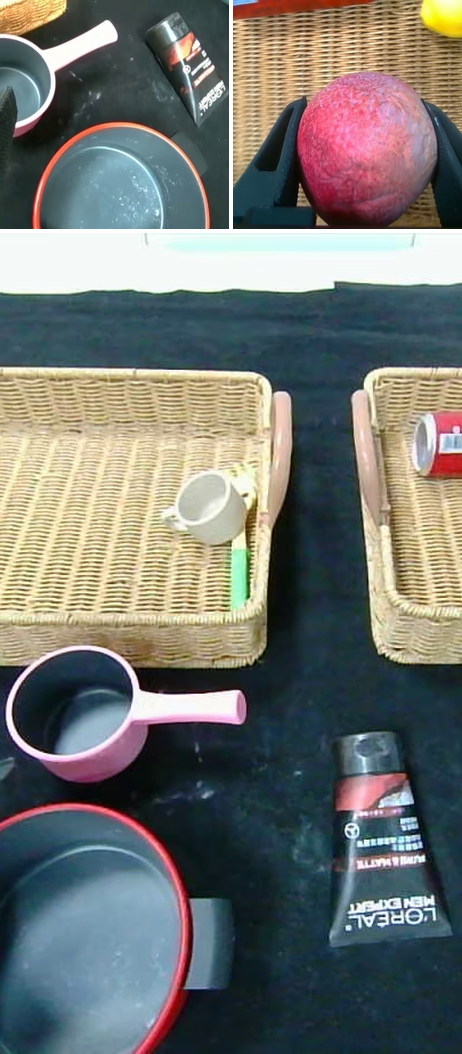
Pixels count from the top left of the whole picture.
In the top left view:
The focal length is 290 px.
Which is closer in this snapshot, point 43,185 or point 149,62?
point 43,185

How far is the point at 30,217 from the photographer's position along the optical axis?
26.6 cm

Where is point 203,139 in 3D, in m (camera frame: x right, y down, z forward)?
(0.106, 0.030, 0.355)

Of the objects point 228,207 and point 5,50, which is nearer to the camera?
point 5,50

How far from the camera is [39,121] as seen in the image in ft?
0.966

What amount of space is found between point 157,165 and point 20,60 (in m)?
0.173

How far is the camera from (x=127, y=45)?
36.0 cm

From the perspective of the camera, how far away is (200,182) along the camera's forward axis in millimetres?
262

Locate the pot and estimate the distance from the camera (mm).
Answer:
(120, 198), 300 mm

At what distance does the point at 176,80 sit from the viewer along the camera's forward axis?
1.153ft

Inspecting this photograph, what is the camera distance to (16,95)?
0.961 feet

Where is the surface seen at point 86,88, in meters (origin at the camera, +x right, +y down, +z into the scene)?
(-0.032, -0.030, 0.324)

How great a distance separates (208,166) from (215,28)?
0.663 feet

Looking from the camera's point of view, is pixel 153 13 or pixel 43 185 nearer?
pixel 43 185

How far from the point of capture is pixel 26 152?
0.923 ft

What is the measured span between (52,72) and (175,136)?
12.7 centimetres

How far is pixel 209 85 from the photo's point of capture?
364mm

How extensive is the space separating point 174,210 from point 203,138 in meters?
0.101
